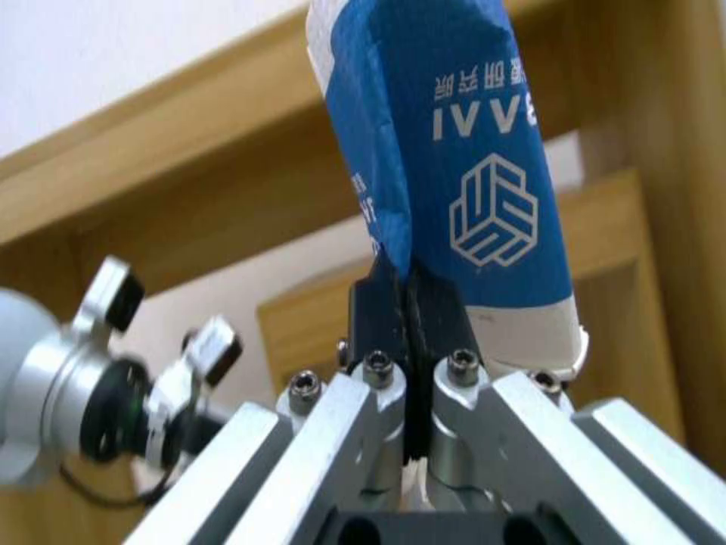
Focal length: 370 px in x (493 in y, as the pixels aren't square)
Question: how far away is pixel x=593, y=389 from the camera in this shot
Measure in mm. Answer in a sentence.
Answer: Along the camera's viewing axis, pixel x=593, y=389 is 787 millimetres out.

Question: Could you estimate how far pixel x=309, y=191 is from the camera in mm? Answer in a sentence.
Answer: In this image, the depth of pixel x=309, y=191 is roughly 899 millimetres.

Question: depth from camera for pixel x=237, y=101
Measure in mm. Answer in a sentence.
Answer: From where the picture was taken, pixel x=237, y=101 is about 570 millimetres away.

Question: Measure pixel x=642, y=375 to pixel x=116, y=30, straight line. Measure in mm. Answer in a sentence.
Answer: The vector from pixel x=642, y=375 to pixel x=116, y=30 has a length of 1668 millimetres.

